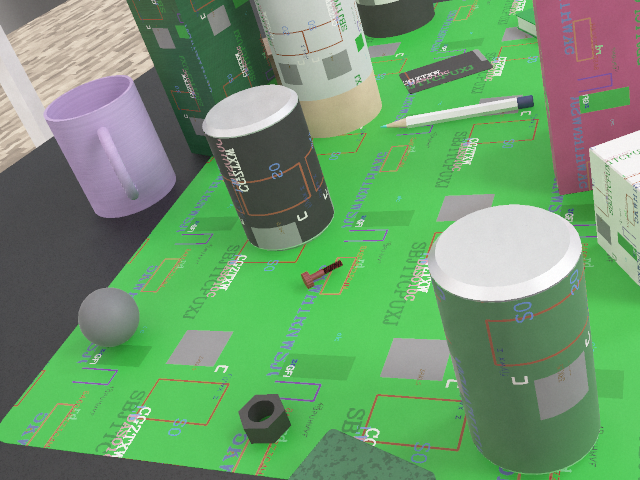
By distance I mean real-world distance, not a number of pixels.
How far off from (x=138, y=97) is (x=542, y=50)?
371 mm

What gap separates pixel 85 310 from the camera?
53.8 centimetres

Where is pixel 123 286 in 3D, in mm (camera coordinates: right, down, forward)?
(-159, 38, 623)

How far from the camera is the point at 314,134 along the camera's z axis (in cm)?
73.9

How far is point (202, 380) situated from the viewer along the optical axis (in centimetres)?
50.5

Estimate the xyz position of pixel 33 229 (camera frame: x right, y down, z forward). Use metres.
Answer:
(-0.280, -0.010, 0.752)

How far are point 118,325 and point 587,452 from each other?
12.54 inches

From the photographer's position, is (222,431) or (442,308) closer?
(442,308)

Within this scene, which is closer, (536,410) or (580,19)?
(536,410)

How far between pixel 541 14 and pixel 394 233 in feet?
0.610

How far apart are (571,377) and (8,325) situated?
0.461 m

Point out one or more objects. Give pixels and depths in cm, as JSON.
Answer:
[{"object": "nut", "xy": [267, 426], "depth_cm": 43.7}, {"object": "mug", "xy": [110, 137], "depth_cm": 65.7}]

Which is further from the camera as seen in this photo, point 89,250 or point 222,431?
point 89,250

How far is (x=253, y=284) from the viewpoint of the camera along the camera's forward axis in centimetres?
57.5

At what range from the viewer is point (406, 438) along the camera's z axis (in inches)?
16.54

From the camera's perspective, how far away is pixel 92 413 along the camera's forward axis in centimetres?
50.9

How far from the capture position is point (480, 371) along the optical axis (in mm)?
345

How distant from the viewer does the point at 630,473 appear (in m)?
0.366
